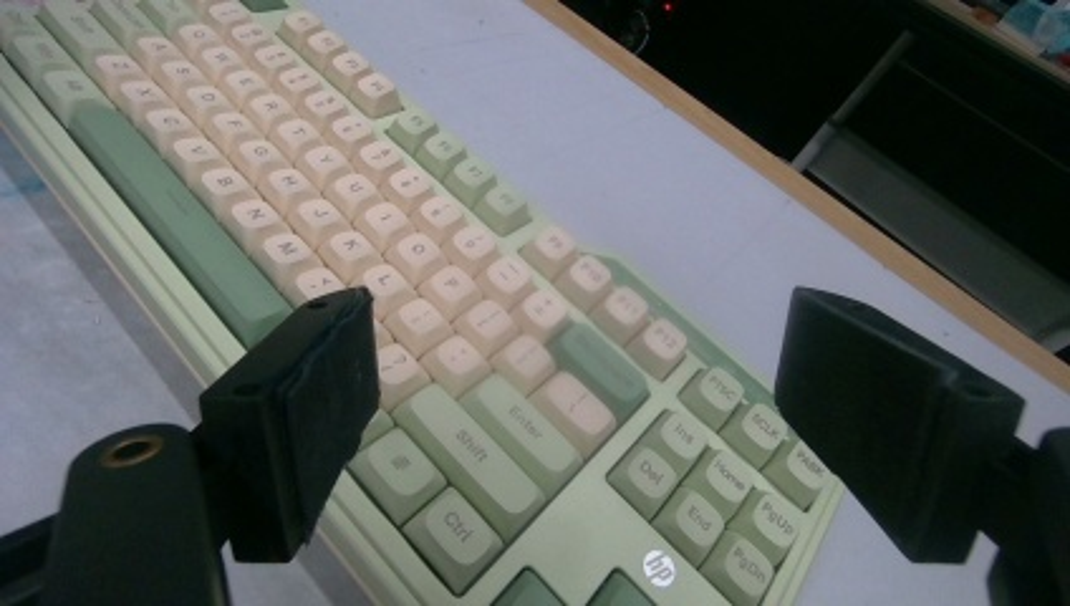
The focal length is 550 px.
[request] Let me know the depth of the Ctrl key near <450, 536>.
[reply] 5.6 in.
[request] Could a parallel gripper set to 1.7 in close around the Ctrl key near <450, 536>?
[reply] Yes.
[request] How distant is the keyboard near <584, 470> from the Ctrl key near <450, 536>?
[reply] 1.9 in.
